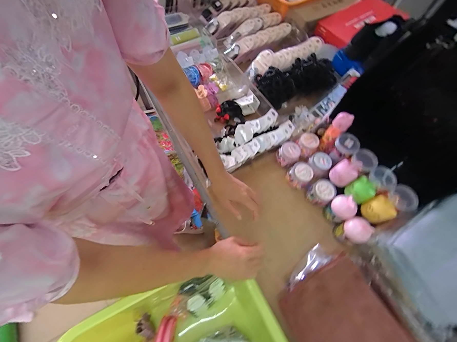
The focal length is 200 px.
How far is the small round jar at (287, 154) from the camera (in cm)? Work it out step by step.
Edge pixels: (288, 141), (288, 166)
True size ~ 7.0 cm
Apparent size = 166 - 141 = 25 px
Distance from the camera = focal length * true size / apparent size = 200 * 7.0 / 25 = 56.0 cm
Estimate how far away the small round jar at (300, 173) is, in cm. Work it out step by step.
Edge pixels: (290, 184), (309, 165)
True size ~ 7.2 cm
Apparent size = sqrt((309 - 290)**2 + (184 - 165)**2) = 27 px
Distance from the camera = focal length * true size / apparent size = 200 * 7.2 / 27 = 53.3 cm
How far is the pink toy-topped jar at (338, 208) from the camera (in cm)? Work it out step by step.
Edge pixels: (323, 209), (358, 209)
True size ~ 8.2 cm
Apparent size = 358 - 323 = 35 px
Distance from the camera = focal length * true size / apparent size = 200 * 8.2 / 35 = 46.9 cm
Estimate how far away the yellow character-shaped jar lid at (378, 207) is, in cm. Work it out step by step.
Edge pixels: (365, 219), (392, 201)
True size ~ 7.1 cm
Apparent size = sqrt((392 - 365)**2 + (219 - 201)**2) = 32 px
Distance from the camera = focal length * true size / apparent size = 200 * 7.1 / 32 = 44.4 cm
